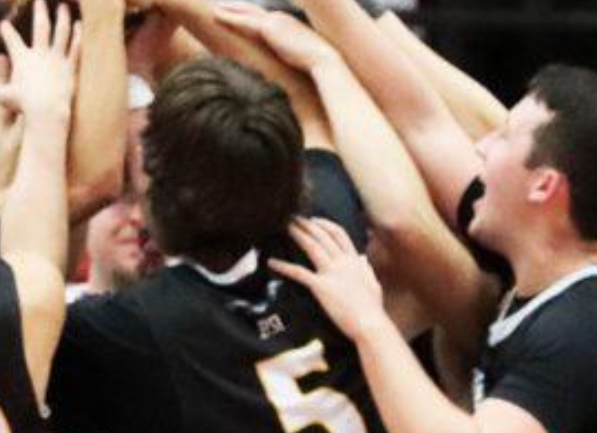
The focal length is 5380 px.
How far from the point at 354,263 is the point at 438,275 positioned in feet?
1.76

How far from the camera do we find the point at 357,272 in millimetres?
8617

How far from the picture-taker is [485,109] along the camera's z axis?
10002mm

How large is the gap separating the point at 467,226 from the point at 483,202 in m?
0.35

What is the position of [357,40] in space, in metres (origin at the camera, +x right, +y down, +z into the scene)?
(0.10, -0.31, 9.41)

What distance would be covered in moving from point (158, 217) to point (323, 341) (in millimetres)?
343

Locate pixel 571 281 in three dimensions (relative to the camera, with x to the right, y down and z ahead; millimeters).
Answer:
(446, 107, 8798)

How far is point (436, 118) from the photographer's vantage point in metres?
9.43

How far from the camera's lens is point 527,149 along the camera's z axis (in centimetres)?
881

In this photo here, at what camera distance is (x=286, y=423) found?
28.1ft

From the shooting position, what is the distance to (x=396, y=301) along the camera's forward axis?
9508mm

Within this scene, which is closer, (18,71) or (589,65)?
(18,71)

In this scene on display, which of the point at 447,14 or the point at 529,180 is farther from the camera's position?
the point at 447,14

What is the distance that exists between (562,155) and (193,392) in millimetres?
740

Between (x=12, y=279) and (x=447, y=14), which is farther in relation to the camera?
(x=447, y=14)

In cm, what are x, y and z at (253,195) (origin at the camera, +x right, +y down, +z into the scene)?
(-7, -3, 844)

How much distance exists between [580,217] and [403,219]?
14.7 inches

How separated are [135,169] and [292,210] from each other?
128cm

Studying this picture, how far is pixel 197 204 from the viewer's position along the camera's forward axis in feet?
27.7

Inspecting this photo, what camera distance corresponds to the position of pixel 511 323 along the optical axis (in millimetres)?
8829

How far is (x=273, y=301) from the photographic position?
8.64 meters
